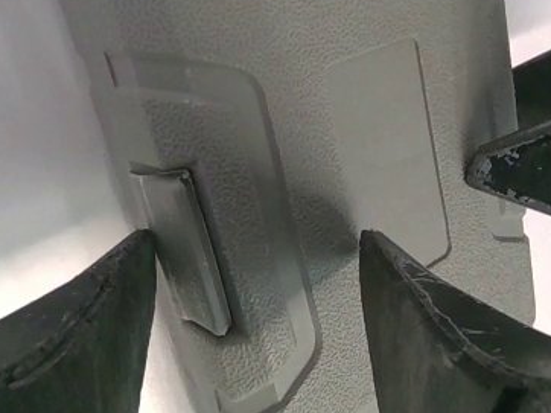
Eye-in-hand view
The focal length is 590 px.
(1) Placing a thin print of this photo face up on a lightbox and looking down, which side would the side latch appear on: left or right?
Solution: left
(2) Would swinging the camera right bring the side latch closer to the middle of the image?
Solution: no
